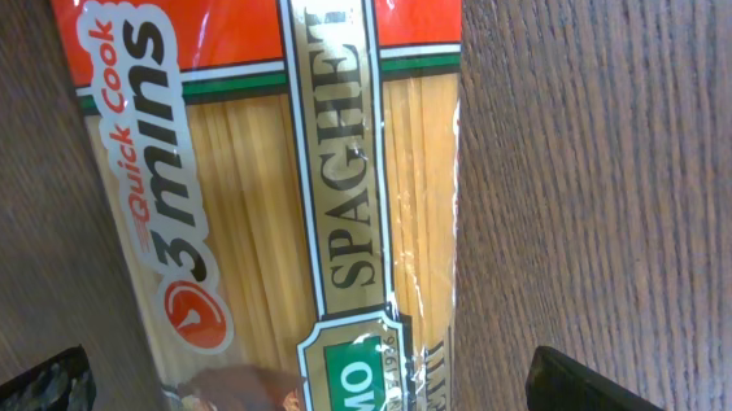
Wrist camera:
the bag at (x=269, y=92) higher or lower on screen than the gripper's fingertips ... higher
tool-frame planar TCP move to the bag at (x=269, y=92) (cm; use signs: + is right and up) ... -1, +6
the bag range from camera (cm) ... 8
